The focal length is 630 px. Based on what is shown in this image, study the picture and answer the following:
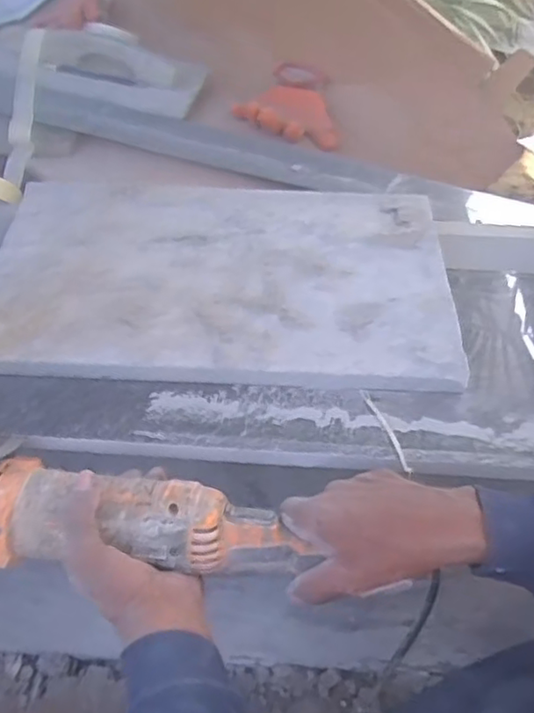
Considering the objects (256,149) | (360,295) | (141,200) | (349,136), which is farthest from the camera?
(349,136)

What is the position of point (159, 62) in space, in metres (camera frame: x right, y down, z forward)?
(-0.142, -0.388, 0.816)

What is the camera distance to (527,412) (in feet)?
1.696

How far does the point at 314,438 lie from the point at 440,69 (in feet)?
1.909

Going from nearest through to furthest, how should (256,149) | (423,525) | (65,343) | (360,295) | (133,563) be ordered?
(423,525)
(133,563)
(65,343)
(360,295)
(256,149)

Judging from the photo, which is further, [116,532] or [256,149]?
[256,149]

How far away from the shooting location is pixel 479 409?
51.9cm

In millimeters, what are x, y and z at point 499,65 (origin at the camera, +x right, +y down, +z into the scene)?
(309, -387, 832)

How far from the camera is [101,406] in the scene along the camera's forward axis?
0.507 m

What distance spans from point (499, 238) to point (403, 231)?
0.437 ft

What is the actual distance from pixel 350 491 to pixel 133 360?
0.664 feet

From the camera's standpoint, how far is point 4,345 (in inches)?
20.14

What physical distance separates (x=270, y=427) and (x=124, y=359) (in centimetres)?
13.1

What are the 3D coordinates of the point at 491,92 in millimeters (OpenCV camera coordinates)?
(307, -361, 856)

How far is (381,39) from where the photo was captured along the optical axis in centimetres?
82.3

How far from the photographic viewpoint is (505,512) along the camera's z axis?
0.397 m

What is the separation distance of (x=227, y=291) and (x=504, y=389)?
9.88 inches

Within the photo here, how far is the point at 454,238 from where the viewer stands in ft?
2.237

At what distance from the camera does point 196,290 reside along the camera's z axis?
564 millimetres

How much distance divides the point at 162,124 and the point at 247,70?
251mm

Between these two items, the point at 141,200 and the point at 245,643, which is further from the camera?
the point at 245,643

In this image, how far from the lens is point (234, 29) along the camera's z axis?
3.006ft

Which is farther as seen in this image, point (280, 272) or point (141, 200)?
point (141, 200)
